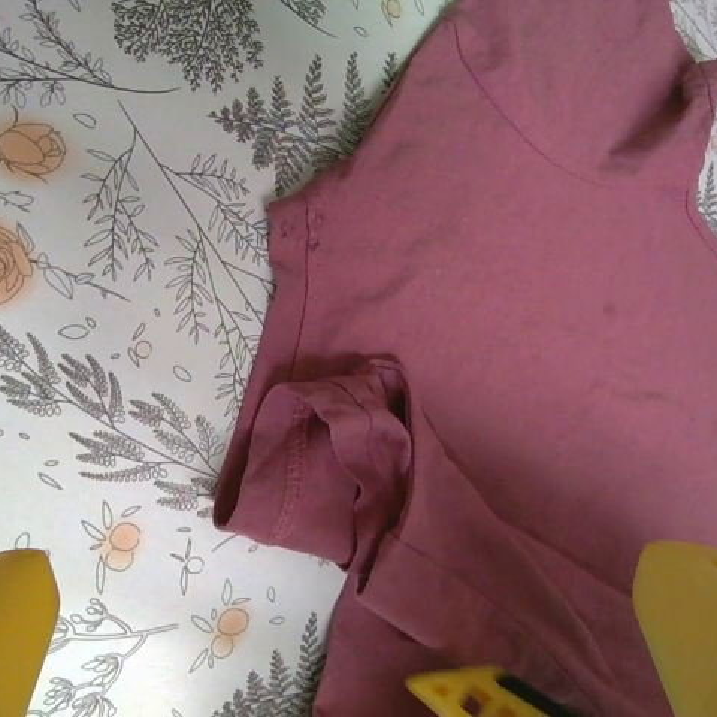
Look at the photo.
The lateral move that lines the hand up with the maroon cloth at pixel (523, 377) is 4 inches to the right.
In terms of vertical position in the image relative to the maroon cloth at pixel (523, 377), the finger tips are further down.
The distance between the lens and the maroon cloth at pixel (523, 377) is 12 inches.
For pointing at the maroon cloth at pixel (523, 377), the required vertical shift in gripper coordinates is down.
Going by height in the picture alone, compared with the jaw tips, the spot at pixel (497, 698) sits lower.
